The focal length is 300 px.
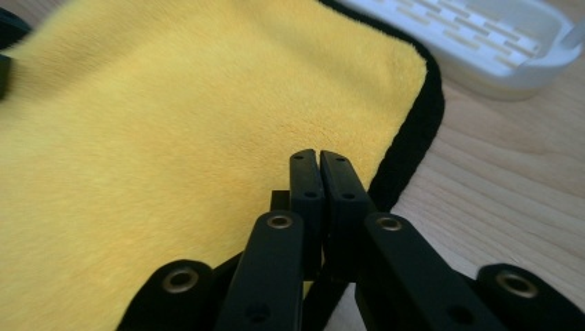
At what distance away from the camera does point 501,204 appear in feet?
0.439

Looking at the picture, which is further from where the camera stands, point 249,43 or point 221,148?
point 249,43

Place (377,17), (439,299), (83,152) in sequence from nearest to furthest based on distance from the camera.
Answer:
(439,299) → (83,152) → (377,17)

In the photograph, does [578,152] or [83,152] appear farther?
[578,152]

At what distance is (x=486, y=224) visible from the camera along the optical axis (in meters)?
0.129

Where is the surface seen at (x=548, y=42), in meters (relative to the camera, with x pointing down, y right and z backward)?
(-0.069, 0.143, -0.166)

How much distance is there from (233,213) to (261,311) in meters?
0.055

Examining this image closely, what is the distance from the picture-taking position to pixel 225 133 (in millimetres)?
117

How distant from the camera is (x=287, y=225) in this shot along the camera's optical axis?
6.8 centimetres

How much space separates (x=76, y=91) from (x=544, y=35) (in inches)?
9.71

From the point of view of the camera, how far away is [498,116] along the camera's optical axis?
0.161 meters

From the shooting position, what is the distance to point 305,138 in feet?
0.395

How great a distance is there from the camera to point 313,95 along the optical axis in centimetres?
14.9

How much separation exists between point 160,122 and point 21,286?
67 mm

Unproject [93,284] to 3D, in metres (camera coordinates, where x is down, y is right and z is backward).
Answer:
(0.034, -0.057, -0.085)

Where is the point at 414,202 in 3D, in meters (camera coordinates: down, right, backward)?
(0.016, 0.054, -0.132)

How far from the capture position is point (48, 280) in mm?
85

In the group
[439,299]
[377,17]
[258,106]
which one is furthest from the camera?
[377,17]

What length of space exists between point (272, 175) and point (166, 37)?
0.101 meters

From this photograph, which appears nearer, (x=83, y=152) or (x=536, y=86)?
(x=83, y=152)

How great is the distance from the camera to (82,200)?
0.319 ft

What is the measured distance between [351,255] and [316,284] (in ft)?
0.062

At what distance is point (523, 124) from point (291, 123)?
0.129 metres
